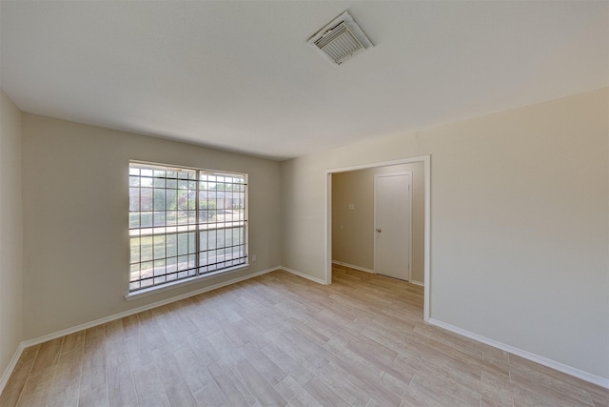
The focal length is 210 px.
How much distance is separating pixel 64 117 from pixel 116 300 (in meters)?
2.27

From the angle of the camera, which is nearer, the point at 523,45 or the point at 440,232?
the point at 523,45

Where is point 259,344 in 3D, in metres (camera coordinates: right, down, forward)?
(-0.48, 1.51, 2.21)

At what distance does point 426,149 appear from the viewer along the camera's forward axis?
2.65 meters

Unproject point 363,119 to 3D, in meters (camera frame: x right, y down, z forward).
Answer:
(0.68, -0.96, 2.36)

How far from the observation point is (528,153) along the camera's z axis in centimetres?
202

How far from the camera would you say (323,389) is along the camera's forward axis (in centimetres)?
168

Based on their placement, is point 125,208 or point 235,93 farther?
point 125,208

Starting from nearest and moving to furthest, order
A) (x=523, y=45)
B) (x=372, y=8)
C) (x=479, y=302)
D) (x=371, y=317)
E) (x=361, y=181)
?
(x=372, y=8) < (x=523, y=45) < (x=479, y=302) < (x=371, y=317) < (x=361, y=181)

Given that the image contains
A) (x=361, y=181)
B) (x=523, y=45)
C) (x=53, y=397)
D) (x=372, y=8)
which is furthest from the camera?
(x=361, y=181)

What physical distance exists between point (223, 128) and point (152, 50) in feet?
4.42

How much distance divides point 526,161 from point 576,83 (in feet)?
2.18

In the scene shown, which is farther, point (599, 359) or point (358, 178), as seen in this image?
point (358, 178)

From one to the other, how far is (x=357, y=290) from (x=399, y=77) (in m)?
3.20

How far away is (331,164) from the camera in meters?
3.76

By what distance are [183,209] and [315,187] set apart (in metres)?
2.32

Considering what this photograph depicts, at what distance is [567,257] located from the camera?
1.85m

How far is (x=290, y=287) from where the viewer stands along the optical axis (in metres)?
3.69

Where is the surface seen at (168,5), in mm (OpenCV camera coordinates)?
(-644, -940, 981)

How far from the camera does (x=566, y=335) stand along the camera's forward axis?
1.85 metres

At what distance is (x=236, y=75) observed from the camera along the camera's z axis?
60.2 inches

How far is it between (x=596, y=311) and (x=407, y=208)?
2.48 metres

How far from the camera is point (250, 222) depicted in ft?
13.8
